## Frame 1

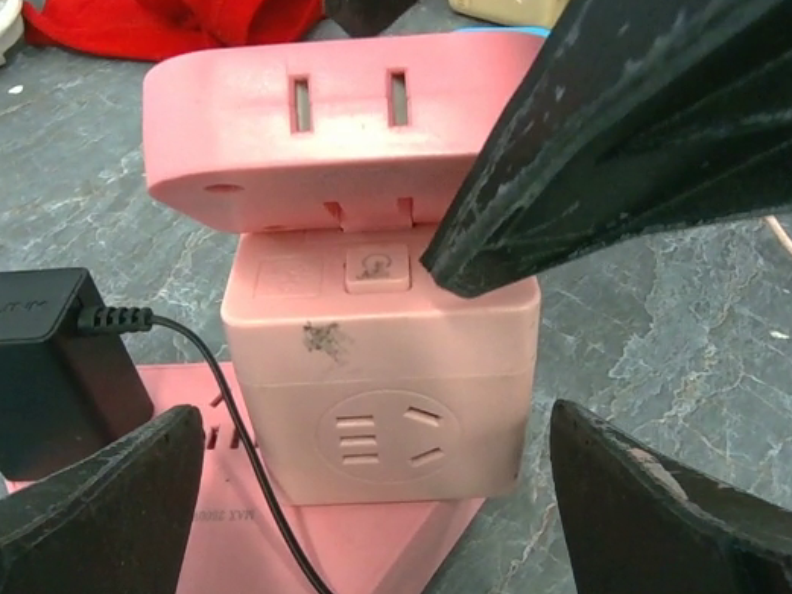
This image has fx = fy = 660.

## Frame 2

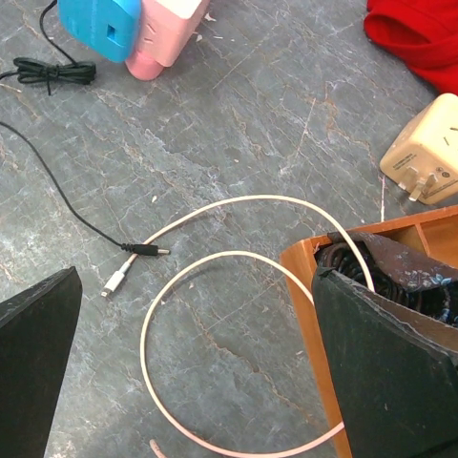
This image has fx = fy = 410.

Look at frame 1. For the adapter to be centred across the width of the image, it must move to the right.
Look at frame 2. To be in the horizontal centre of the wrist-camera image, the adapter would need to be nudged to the left.
